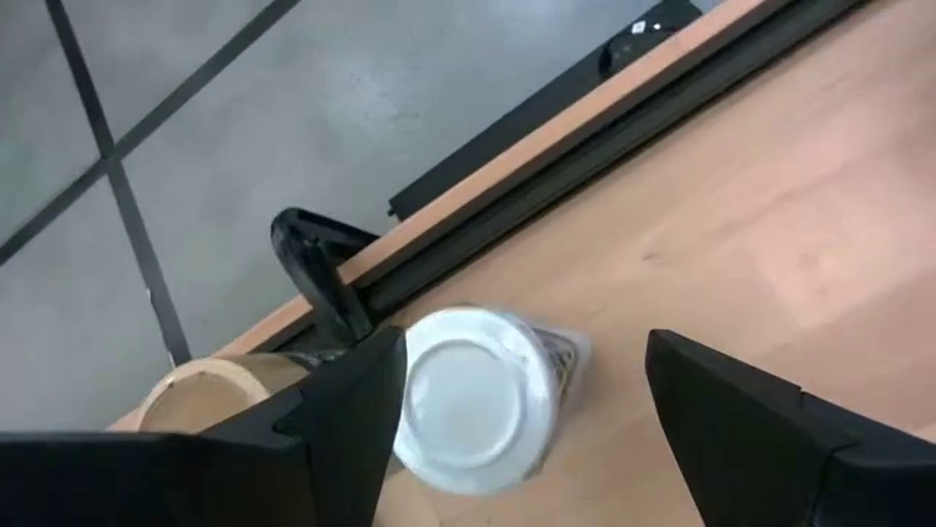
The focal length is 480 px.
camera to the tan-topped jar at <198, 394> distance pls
roughly 13.6 cm
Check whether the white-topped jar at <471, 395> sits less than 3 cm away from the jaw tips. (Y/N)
Y
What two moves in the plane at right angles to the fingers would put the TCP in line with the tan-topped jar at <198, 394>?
left: 8.9 cm, down: 2.5 cm
